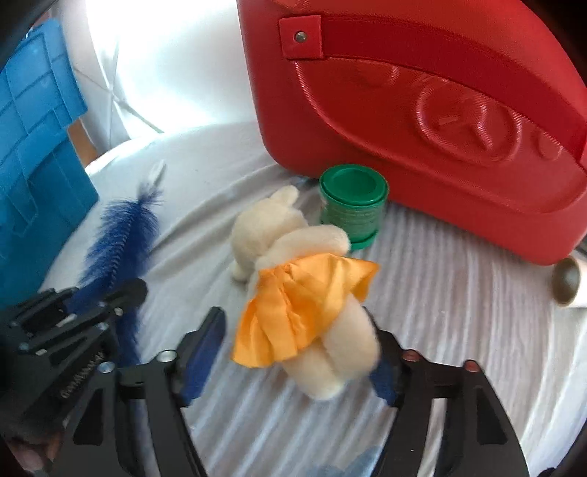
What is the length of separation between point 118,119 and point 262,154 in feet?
1.347

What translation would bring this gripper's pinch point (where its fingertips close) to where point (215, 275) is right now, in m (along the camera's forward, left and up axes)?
(0.033, 0.057, 0.016)

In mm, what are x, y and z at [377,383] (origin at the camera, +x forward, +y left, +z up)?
(77, -36, -57)

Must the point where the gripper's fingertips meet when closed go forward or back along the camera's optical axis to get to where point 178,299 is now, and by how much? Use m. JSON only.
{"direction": "forward", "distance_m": 0.023}

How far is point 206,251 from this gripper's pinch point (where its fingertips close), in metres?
0.091

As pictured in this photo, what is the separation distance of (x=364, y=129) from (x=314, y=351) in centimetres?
12.3

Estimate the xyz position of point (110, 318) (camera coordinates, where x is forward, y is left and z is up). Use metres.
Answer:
(0.094, 0.104, -0.041)

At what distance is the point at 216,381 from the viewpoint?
0.384 feet

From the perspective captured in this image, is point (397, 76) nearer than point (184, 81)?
Yes

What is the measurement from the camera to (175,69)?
9.86 inches

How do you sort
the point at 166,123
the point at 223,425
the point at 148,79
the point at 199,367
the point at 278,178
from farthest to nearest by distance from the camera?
the point at 166,123 → the point at 148,79 → the point at 278,178 → the point at 223,425 → the point at 199,367

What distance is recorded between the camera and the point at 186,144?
0.320 meters

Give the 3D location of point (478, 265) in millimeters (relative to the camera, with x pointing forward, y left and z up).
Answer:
(138, -154, -15)

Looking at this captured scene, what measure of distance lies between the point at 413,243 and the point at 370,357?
0.114 m

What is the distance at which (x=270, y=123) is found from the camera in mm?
146

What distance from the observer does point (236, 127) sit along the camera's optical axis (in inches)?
12.66

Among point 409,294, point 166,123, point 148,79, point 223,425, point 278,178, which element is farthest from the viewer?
point 166,123

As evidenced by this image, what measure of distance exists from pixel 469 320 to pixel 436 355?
0.124 ft

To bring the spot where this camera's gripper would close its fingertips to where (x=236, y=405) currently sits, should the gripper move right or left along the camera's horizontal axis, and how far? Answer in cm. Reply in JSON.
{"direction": "left", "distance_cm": 3.4}

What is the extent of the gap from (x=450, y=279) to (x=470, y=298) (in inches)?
0.92

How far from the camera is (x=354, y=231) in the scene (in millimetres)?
141

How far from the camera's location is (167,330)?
138mm

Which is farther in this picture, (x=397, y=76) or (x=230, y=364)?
(x=230, y=364)

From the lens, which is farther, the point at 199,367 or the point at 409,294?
the point at 409,294

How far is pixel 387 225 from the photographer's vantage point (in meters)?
0.172

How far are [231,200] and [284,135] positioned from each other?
87 mm

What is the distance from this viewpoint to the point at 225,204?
0.207 meters
